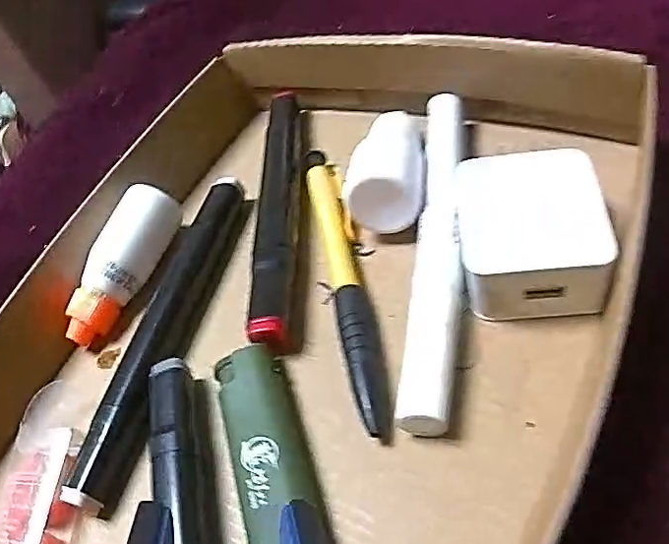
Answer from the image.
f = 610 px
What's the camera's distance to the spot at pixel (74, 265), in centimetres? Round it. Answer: 24 cm
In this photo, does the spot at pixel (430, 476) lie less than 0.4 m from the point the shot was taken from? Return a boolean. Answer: True
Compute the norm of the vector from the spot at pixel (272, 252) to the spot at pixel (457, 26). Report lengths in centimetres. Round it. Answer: 18 cm
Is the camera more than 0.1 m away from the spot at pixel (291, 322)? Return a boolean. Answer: True
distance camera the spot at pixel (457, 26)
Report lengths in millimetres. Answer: 302 mm
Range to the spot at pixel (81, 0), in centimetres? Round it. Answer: 124 cm
